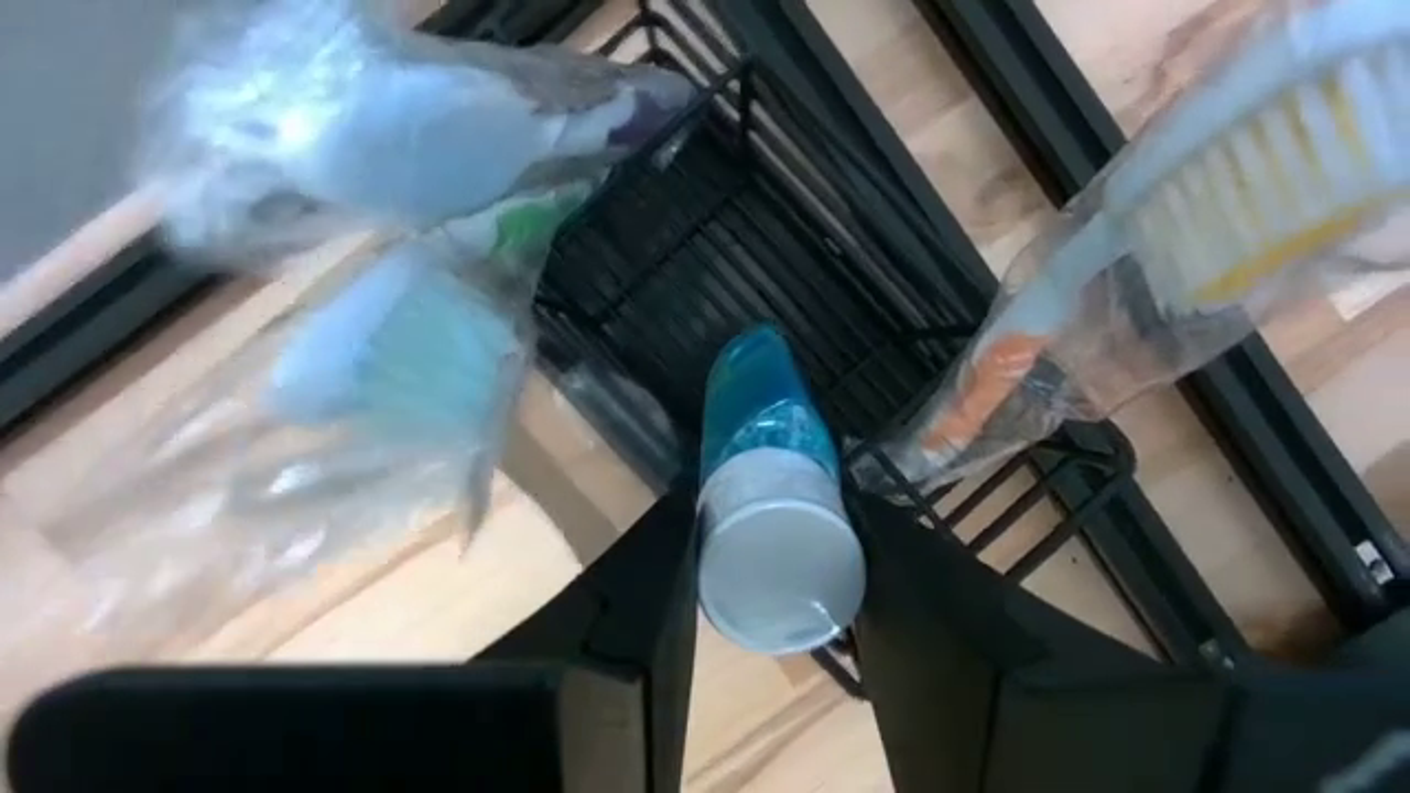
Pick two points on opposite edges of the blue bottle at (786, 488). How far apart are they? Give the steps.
Physical size ~ 2.0 cm
Edges: (698, 491), (839, 487)
Size in the image = sqrt((839 - 698)**2 + (491 - 487)**2) = 141 px
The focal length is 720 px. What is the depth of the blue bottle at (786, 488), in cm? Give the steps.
Distance from the camera = focal length * physical size / size in the image = 720 * 2.0 / 141 = 10.2 cm
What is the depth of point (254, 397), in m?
0.247
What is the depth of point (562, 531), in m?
0.246
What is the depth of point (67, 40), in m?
0.248
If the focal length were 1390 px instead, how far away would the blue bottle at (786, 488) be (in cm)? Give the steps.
Distance from the camera = focal length * physical size / size in the image = 1390 * 2.0 / 141 = 19.7 cm
